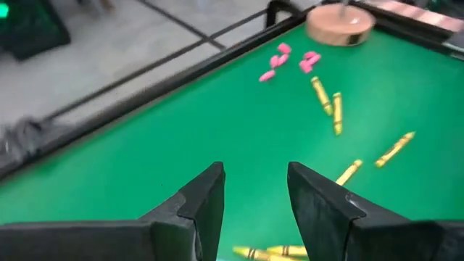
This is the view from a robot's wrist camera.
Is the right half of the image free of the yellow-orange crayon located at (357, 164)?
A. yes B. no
B.
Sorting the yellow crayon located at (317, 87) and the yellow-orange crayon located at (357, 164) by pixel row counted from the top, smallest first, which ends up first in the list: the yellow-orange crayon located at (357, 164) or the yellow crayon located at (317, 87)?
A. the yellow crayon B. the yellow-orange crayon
A.
